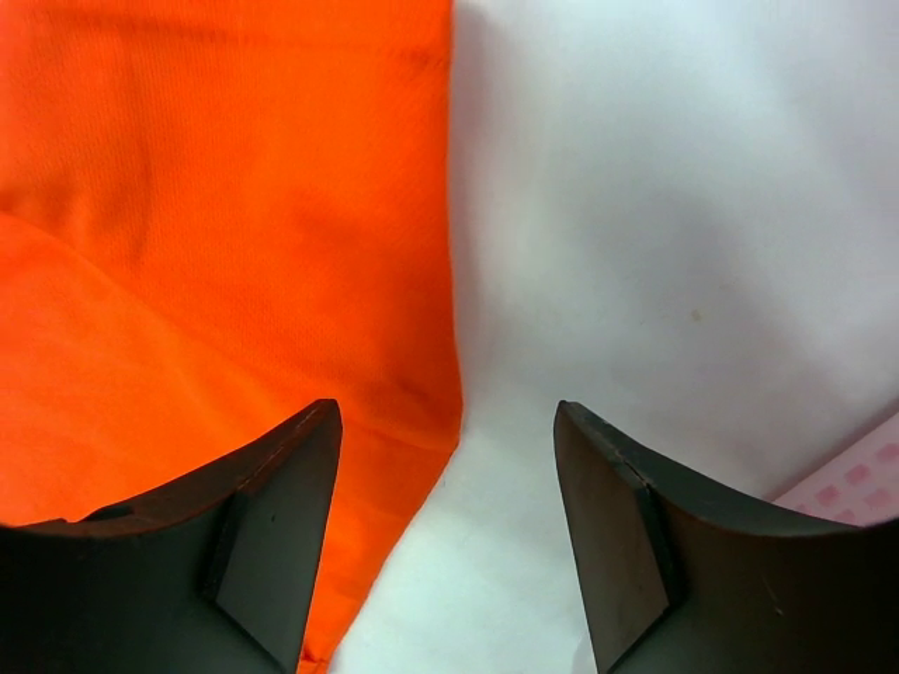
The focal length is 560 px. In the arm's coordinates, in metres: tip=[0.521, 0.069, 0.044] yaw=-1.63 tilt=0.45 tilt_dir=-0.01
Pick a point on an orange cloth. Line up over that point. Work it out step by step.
Orange cloth: pixel (226, 249)
Where the gripper would land: (447, 366)
Error right in the picture ≈ -0.066 m
Error up in the picture ≈ 0.037 m
Picture right, in the arm's axes = (cos(yaw), sin(yaw)) = (cos(-1.63), sin(-1.63)) = (-0.059, -0.998)
Picture up, in the arm's axes = (-sin(yaw), cos(yaw)) = (0.998, -0.059)
Move = error right × picture right + error up × picture up = -0.066 × (-0.059, -0.998) + 0.037 × (0.998, -0.059) = (0.041, 0.064) m
New position = tip + move = (0.521, 0.069) + (0.041, 0.064) = (0.562, 0.133) m
Distance to move = √(0.041² + 0.064²) = 0.076 m
Lined up already (within 0.02 m)? 0.076 ≥ 0.02, so no
